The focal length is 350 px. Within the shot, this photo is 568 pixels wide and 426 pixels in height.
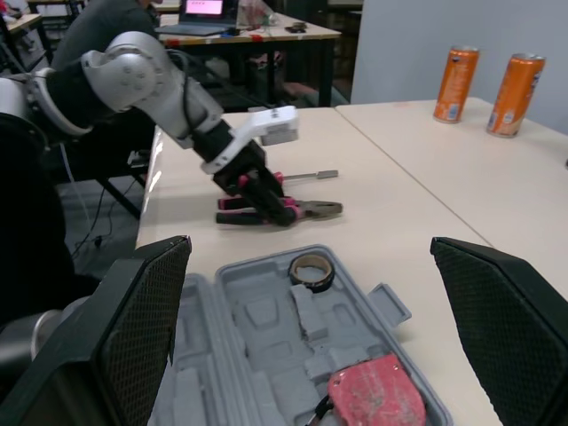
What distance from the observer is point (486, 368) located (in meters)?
0.078

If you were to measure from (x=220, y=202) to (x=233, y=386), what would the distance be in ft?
0.760

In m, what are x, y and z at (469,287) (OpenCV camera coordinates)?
(0.045, 0.018, 0.084)

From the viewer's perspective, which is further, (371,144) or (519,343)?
(371,144)

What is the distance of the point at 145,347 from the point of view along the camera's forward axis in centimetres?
7.0

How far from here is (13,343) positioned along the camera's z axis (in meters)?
0.289

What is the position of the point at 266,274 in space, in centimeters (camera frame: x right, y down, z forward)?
(-2.0, 5.7, 33.6)

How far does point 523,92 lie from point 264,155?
50.5 cm

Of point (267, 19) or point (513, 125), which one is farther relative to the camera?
point (267, 19)

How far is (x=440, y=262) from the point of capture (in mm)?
98

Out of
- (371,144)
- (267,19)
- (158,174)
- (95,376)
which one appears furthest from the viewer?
(267,19)

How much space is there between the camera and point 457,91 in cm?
67.3

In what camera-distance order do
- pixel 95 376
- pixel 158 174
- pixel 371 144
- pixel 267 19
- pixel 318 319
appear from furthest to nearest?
pixel 267 19, pixel 371 144, pixel 158 174, pixel 318 319, pixel 95 376

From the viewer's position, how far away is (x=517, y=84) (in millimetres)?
595

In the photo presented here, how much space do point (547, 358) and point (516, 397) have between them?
0.013m

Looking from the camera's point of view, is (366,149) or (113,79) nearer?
(113,79)

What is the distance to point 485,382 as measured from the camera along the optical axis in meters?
0.078

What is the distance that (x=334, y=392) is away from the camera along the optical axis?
0.230 meters

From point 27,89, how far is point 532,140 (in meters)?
0.754

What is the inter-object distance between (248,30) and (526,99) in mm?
1106

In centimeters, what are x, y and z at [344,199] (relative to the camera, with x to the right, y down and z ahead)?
(7.6, -2.1, 46.2)

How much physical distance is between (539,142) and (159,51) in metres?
0.647

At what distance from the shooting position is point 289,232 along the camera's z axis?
15.84 inches
